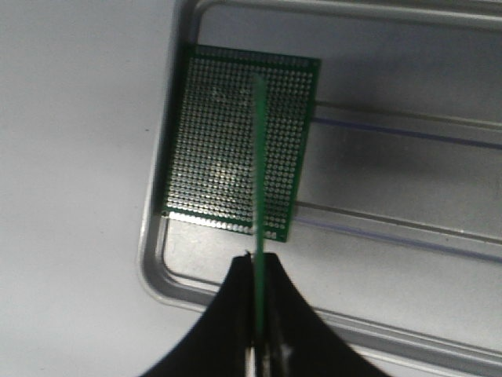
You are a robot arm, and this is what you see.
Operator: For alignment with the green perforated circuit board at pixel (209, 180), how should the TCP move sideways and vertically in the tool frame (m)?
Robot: 0.022 meters left, 0.007 meters up.
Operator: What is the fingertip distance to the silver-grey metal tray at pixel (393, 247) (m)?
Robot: 0.077 meters.
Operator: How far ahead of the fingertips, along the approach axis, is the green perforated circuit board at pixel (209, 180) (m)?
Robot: 0.070 meters.
